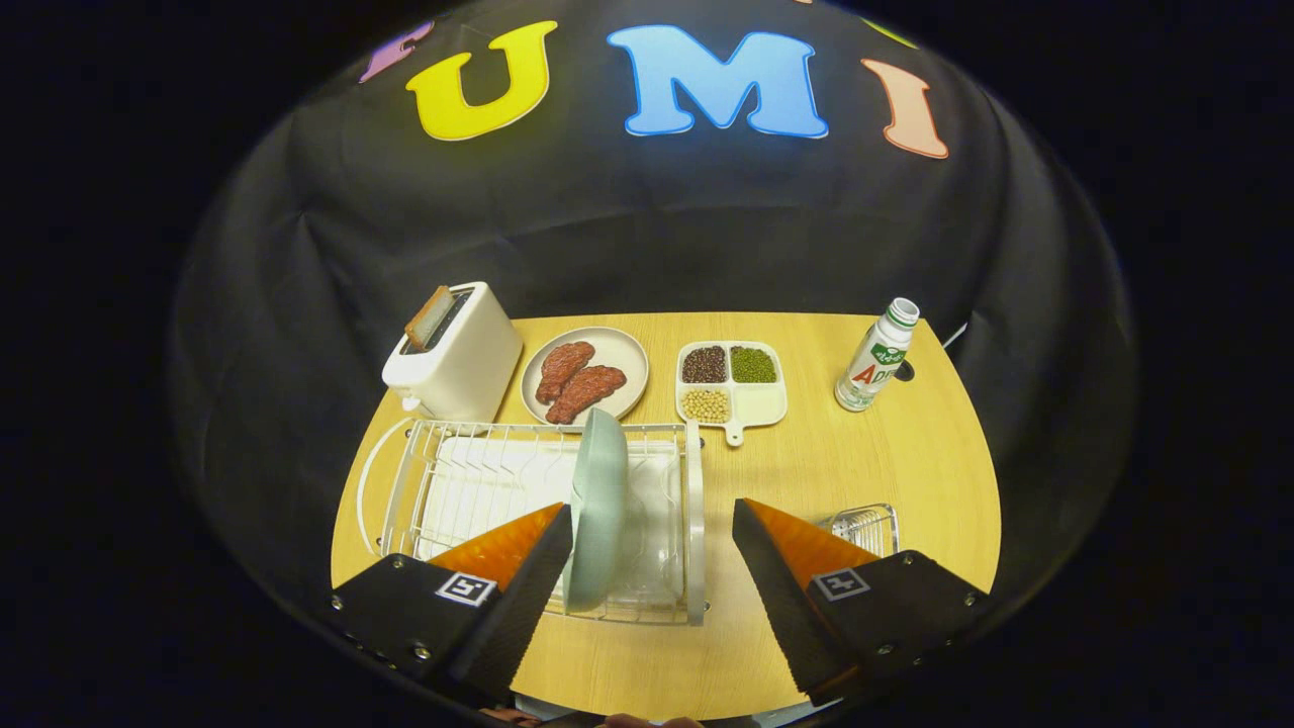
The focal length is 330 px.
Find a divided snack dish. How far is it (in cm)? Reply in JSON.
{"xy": [756, 400], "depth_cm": 43.9}
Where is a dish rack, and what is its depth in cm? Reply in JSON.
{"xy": [482, 473], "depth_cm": 39.2}
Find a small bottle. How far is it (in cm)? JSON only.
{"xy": [883, 350], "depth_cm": 32.2}
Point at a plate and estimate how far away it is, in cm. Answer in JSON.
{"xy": [618, 350], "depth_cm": 53.1}
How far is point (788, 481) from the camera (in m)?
0.368
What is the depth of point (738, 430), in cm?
40.8
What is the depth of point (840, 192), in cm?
44.1
